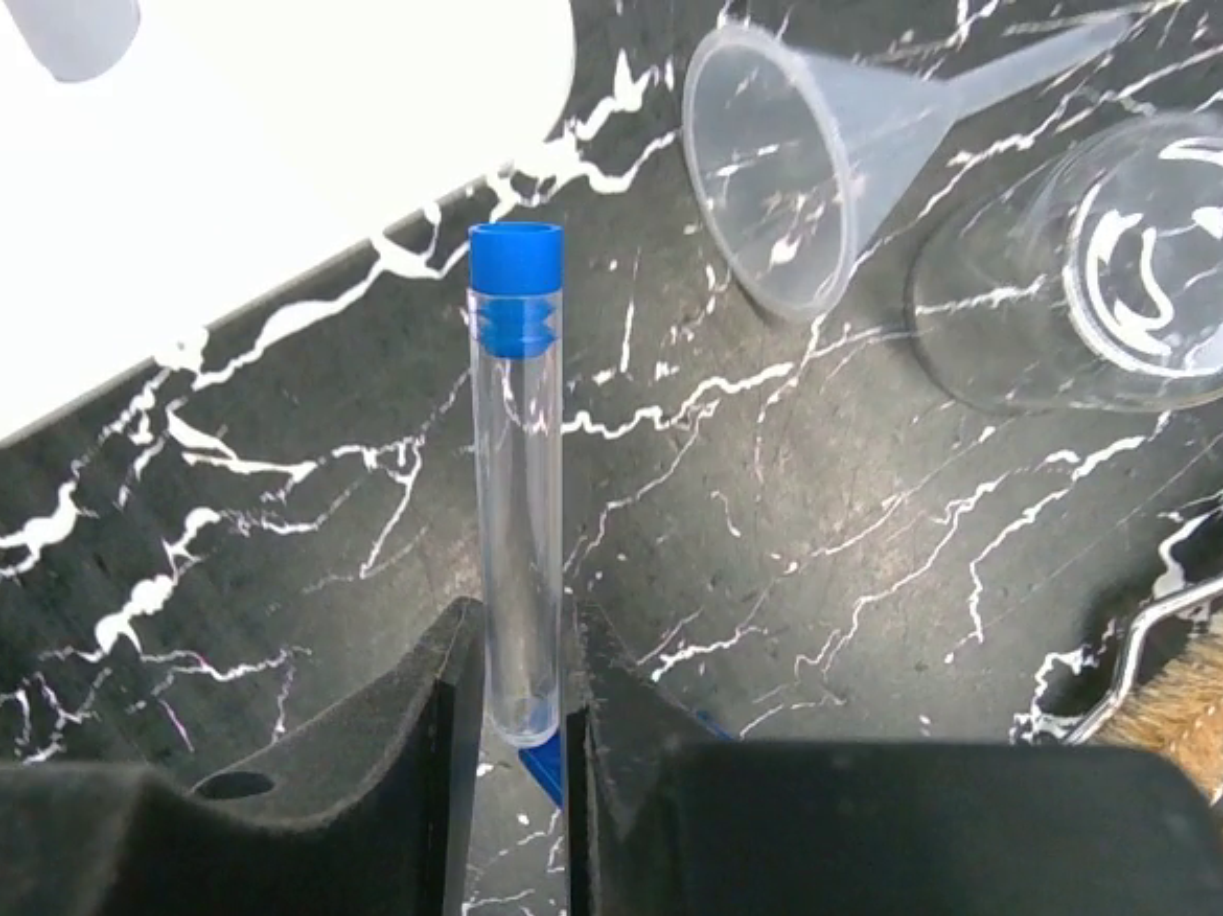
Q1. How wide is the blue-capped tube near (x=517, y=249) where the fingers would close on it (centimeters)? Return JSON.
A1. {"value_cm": 1.3}

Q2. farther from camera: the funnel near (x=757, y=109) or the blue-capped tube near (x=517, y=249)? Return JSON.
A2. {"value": "funnel"}

